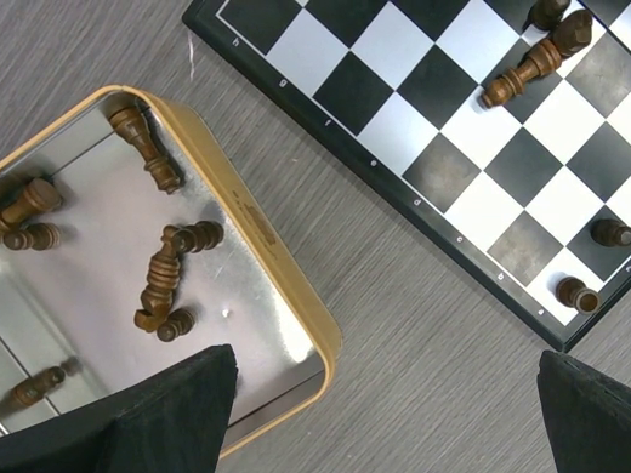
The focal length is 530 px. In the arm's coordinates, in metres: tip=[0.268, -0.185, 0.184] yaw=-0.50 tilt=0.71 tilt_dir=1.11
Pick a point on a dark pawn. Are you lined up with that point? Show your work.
Dark pawn: pixel (610, 233)
Spot straight below the gripper: (396, 276)
Gap right in the image ≈ 0.115 m
Gap up in the image ≈ 0.027 m
Image right, in the arm's axes = (cos(yaw), sin(yaw)) = (cos(-0.50), sin(-0.50)) = (0.878, -0.479)
Image up, in the arm's axes = (-sin(yaw), cos(yaw)) = (0.479, 0.878)
Move = gap right × image right + gap up × image up = 0.115 × (0.878, -0.479) + 0.027 × (0.479, 0.878) = (0.114, -0.031) m
New position = tip + move = (0.268, -0.185) + (0.114, -0.031) = (0.382, -0.216) m
Length of the move = √(0.114² + (-0.031)²) = 0.118 m
Lined up (within 0.02 m)? 0.118 ≥ 0.02, so no
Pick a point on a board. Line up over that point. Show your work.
Board: pixel (627, 136)
Spot straight below the gripper: (396, 276)
Gap right in the image ≈ 0.125 m
Gap up in the image ≈ 0.080 m
Image right, in the arm's axes = (cos(yaw), sin(yaw)) = (cos(-0.50), sin(-0.50)) = (0.878, -0.479)
Image up, in the arm's axes = (-sin(yaw), cos(yaw)) = (0.479, 0.878)
Move = gap right × image right + gap up × image up = 0.125 × (0.878, -0.479) + 0.080 × (0.479, 0.878) = (0.148, 0.010) m
New position = tip + move = (0.268, -0.185) + (0.148, 0.010) = (0.416, -0.175) m
Length of the move = √(0.148² + 0.010²) = 0.148 m
Lined up before the move (within 0.02 m)? 0.148 ≥ 0.02, so no
